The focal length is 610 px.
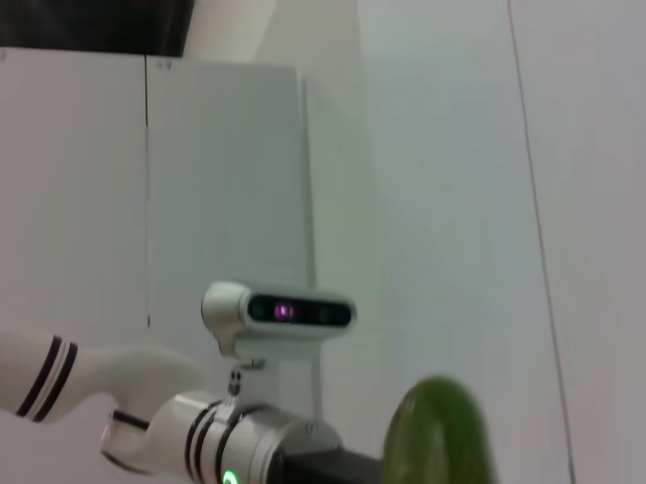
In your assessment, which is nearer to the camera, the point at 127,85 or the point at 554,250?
the point at 554,250

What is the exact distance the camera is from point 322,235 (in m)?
1.221

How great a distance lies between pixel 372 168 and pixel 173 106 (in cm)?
50.6

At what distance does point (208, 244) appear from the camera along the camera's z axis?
1.245m

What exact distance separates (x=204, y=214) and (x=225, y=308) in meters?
0.925

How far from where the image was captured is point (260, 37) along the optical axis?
1553mm

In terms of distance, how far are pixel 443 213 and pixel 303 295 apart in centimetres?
46.7

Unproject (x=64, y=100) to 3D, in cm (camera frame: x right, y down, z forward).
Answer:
(-52.3, -28.4, 121.4)

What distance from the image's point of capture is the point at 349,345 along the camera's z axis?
1.113 metres

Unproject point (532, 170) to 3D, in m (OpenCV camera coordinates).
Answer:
(0.212, -0.077, 0.642)

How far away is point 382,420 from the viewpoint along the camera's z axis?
0.991 metres

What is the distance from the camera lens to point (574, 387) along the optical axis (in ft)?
1.957

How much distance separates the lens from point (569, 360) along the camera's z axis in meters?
0.602

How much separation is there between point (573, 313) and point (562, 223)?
0.088m

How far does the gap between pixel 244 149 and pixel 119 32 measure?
1824 mm

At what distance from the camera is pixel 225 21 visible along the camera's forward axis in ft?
6.181

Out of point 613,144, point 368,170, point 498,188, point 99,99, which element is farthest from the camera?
point 99,99

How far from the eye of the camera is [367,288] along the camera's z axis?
103.0 centimetres

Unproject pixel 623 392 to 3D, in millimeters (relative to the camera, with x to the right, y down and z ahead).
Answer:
(258, 131, 544)

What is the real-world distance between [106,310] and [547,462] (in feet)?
2.809

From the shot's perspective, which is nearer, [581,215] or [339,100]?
[581,215]

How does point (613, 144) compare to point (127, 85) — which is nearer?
point (613, 144)

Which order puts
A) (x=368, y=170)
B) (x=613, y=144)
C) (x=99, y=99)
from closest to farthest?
1. (x=613, y=144)
2. (x=368, y=170)
3. (x=99, y=99)
